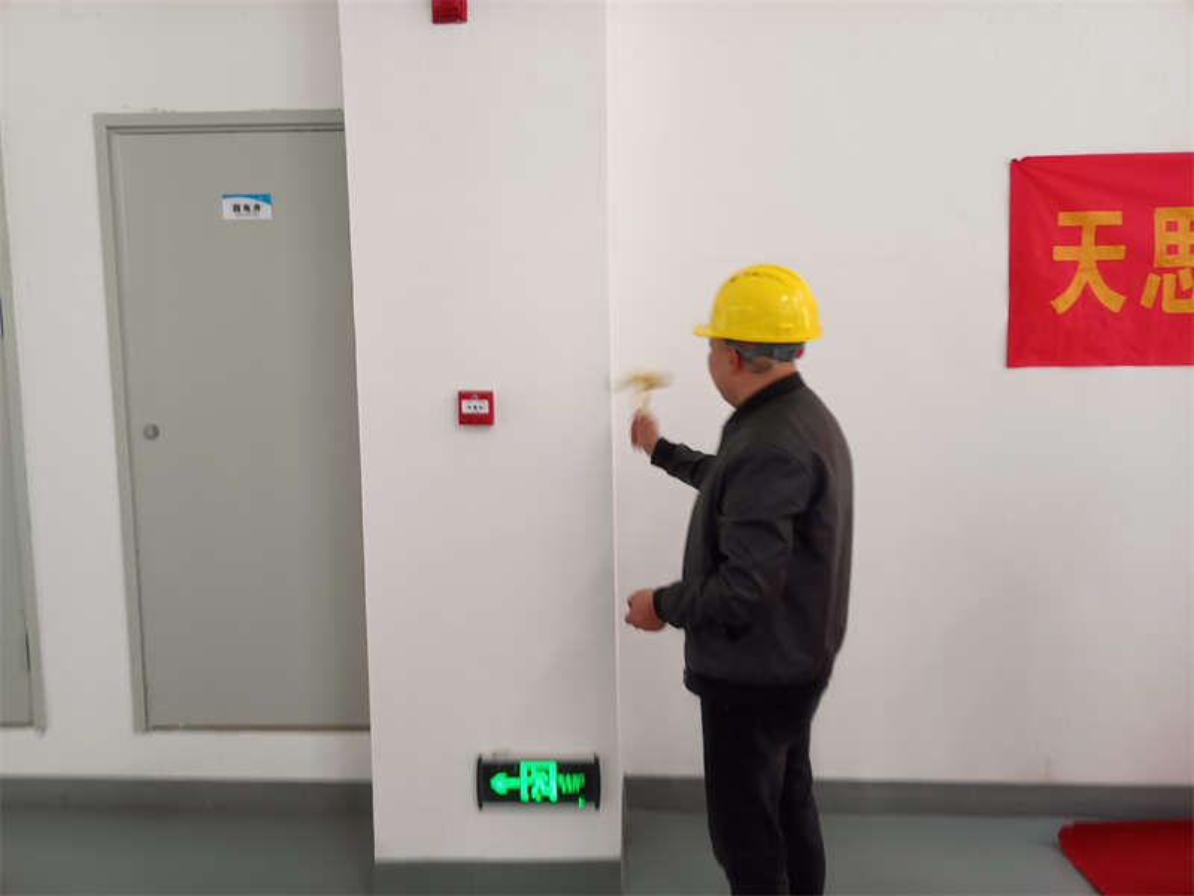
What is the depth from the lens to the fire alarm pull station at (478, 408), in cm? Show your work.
Edges: (456, 408), (495, 408)
True size across the line of sight: about 10.5 cm
Size in the image = 495 - 456 = 39 px
Focal length: about 900 px
Distance = focal length * true size / size in the image = 900 * 10.5 / 39 = 242.3 cm
